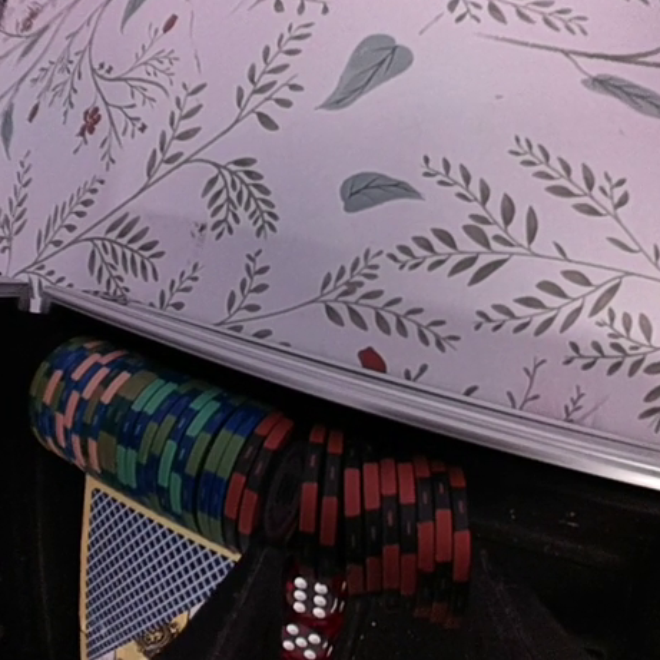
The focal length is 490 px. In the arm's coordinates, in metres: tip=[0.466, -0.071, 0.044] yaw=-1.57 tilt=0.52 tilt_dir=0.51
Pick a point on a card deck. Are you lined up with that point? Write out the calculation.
Card deck: at (132, 571)
Where the gripper would land: (372, 568)
Error right in the picture ≈ -0.082 m
Error up in the picture ≈ -0.027 m
Picture right, in the arm's axes = (cos(yaw), sin(yaw)) = (cos(-1.57), sin(-1.57)) = (0.001, -1.000)
Picture up, in the arm's axes = (-sin(yaw), cos(yaw)) = (1.000, 0.001)
Move = error right · picture right + error up · picture up = -0.082 · (0.001, -1.000) + (-0.027) · (1.000, 0.001) = (-0.027, 0.082) m
Goal = tip + move = (0.466, -0.071) + (-0.027, 0.082) = (0.439, 0.011) m
Length of the move = √((-0.027)² + 0.082²) = 0.086 m
Lined up (within 0.02 m)? 0.086 ≥ 0.02, so no
